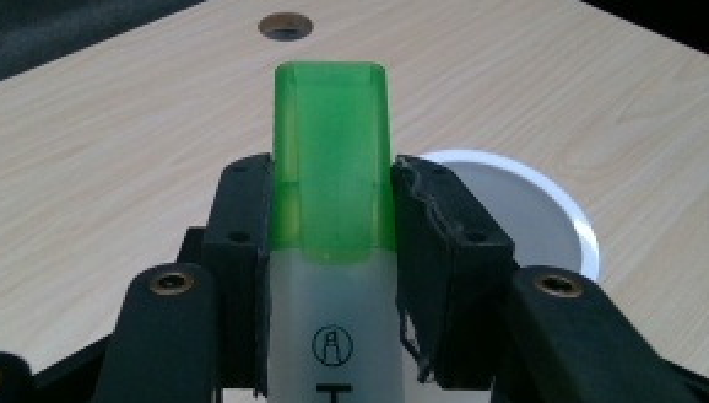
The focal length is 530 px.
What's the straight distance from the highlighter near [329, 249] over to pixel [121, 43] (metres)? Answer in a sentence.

They're about 0.426 m apart.

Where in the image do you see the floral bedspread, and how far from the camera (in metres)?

I don't see a floral bedspread.

